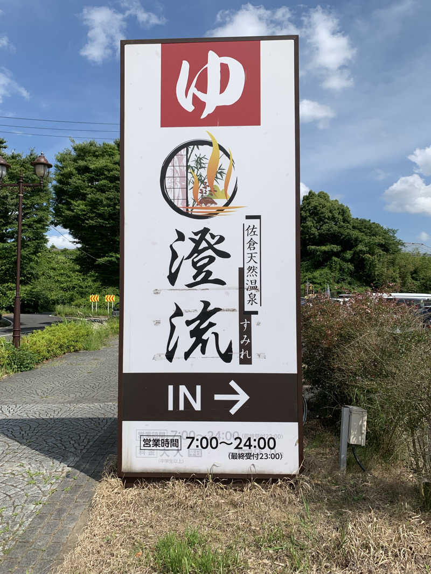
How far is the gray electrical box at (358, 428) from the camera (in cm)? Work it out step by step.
Edge pixels: (358, 407), (356, 445)
True size ≈ 34.1 cm
Size in the image = sqrt((358 - 356)^2 + (445 - 407)^2) = 38 px
Focal length ≈ 400 px
Depth = focal length * true size / size in the image = 400 * 34.1 / 38 = 358.9 cm
